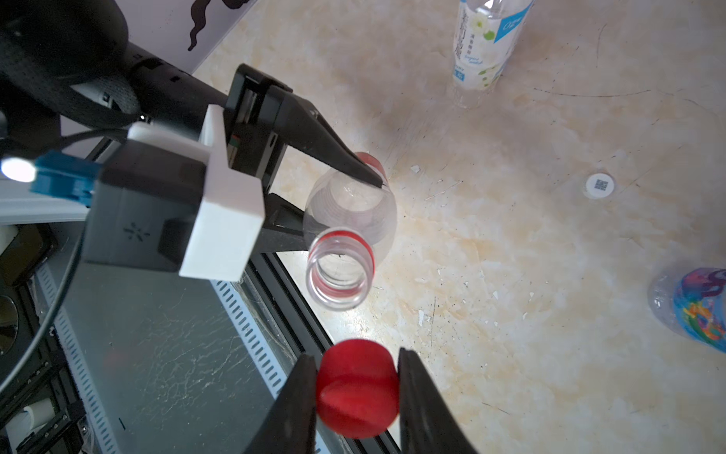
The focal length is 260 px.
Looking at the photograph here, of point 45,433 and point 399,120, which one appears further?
point 45,433

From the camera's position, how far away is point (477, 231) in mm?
373

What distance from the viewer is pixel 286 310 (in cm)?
43.4

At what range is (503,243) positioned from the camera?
36.6 cm

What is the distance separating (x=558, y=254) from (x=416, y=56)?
13.25 inches

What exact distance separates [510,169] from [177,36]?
2.175 feet

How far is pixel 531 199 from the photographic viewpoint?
0.361 m

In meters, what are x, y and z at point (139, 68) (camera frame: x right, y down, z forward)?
(-0.125, -0.083, 0.140)

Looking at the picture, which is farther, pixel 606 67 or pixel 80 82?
pixel 606 67

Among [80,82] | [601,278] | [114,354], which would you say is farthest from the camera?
[114,354]

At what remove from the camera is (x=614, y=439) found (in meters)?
0.328

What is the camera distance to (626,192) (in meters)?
0.337

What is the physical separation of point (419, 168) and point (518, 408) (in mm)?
326

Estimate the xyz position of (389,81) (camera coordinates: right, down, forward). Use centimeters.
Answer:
(4.2, -21.8, 41.5)

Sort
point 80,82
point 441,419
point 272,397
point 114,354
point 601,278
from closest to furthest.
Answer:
point 441,419
point 80,82
point 601,278
point 272,397
point 114,354

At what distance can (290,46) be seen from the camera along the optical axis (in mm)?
460

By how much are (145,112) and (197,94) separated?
1.18 inches

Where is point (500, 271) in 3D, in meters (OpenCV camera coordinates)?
(0.186, 0.056, 0.364)

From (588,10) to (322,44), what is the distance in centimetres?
39.1

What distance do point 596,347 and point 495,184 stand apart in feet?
0.731

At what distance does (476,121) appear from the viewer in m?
0.382

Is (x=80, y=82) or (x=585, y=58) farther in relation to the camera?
(x=585, y=58)

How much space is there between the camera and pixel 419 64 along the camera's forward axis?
1.330 feet
